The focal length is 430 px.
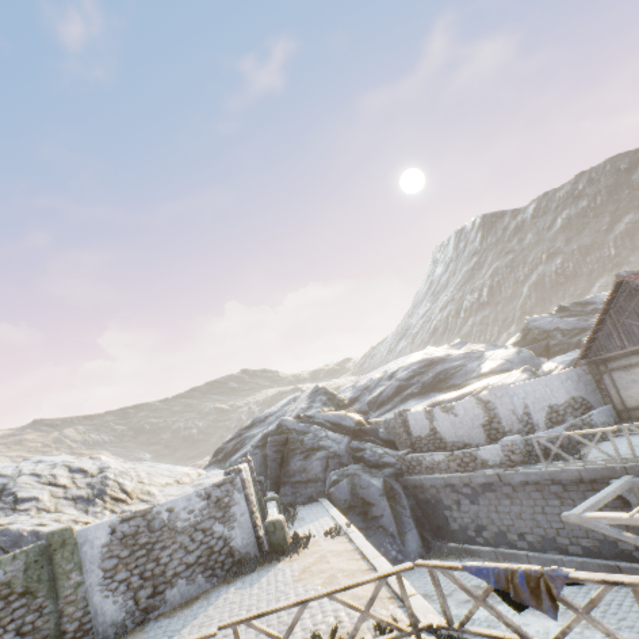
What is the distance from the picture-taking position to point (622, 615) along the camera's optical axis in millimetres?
12369

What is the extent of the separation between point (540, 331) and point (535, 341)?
3.86 feet

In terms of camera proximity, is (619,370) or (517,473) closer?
(517,473)

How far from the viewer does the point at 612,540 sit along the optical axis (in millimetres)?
14688

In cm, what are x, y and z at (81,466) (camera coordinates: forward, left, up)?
(2082, 1227, -766)

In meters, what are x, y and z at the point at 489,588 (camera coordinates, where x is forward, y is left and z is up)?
(6.70, -2.53, -4.10)

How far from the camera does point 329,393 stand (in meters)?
34.4

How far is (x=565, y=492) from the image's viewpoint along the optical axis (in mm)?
15966

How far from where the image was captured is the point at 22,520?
44.2 feet

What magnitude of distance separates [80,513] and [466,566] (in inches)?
643

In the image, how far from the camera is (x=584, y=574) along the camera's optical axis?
584 cm

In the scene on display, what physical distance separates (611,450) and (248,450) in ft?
64.0

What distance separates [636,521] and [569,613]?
4263mm

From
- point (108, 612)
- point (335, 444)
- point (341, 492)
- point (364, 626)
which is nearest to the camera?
point (364, 626)

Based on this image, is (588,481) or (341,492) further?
(341,492)

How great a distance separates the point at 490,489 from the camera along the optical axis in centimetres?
1838

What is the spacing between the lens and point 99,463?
22405mm

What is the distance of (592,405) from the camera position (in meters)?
20.5

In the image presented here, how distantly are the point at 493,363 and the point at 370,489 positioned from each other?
1651cm

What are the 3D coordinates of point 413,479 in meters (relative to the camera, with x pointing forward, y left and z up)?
(21.64, -4.51, -8.02)

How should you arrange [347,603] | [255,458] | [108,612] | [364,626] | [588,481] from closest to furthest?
1. [347,603]
2. [364,626]
3. [108,612]
4. [588,481]
5. [255,458]

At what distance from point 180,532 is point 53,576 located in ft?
12.0

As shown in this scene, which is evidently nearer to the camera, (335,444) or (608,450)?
(608,450)
